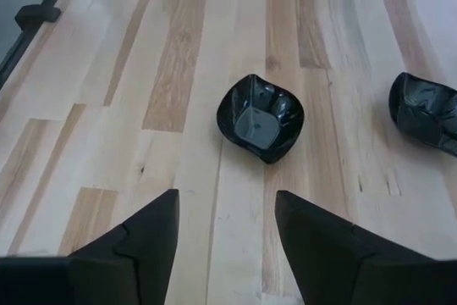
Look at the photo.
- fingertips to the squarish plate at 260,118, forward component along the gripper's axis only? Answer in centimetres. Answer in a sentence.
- The fingertips would come level with the squarish plate at 260,118 after a forward move of 20.1 centimetres.
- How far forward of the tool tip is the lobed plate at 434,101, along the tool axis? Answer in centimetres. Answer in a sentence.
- Counting only the direction the gripper points, the lobed plate at 434,101 is ahead of the jaw tips by 19.5 centimetres.
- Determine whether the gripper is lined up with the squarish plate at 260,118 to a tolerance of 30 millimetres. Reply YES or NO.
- NO
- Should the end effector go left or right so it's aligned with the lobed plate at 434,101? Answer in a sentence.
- With the gripper as reference, the lobed plate at 434,101 sits to the right.
